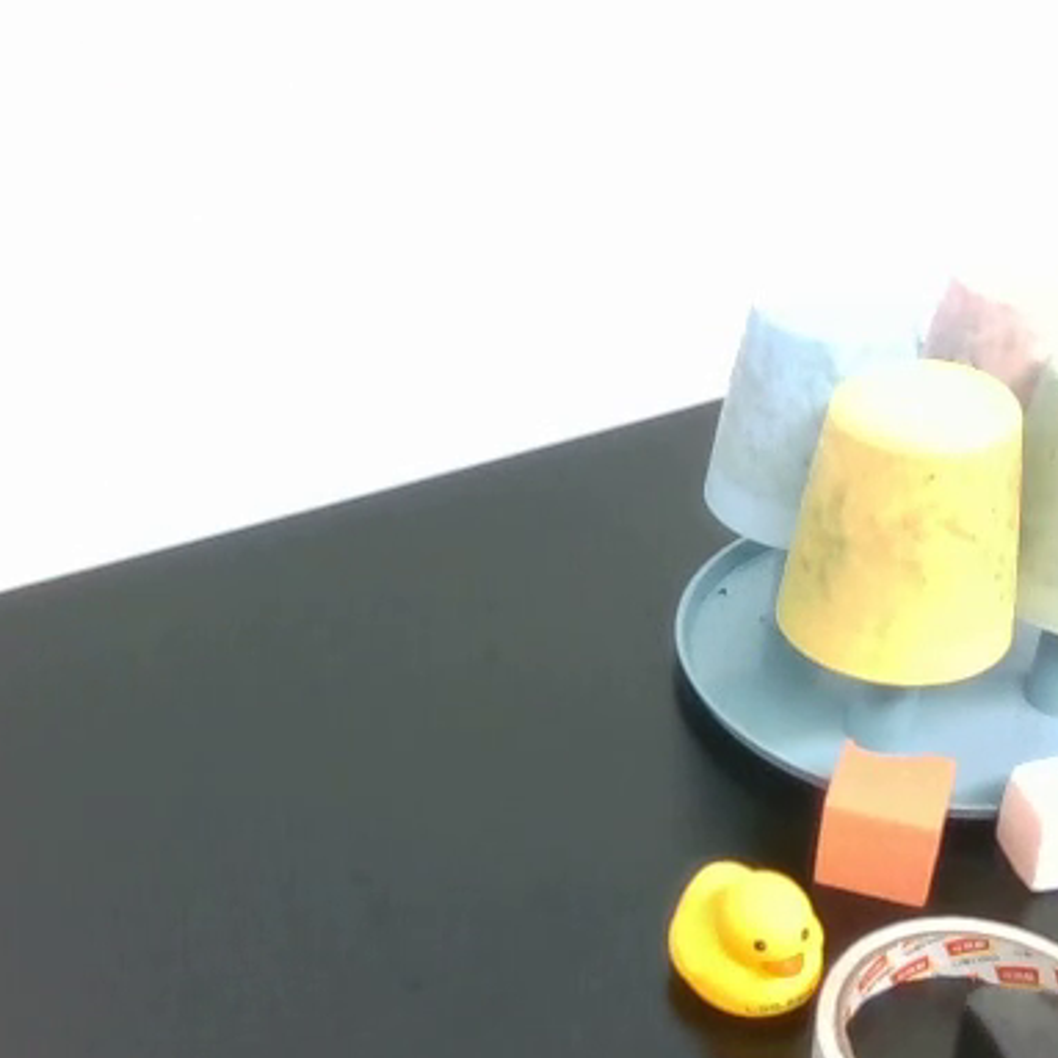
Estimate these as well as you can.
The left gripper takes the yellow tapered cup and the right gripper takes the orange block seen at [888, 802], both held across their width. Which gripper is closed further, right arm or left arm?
Right arm.
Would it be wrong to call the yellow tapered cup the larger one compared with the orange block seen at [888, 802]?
No.
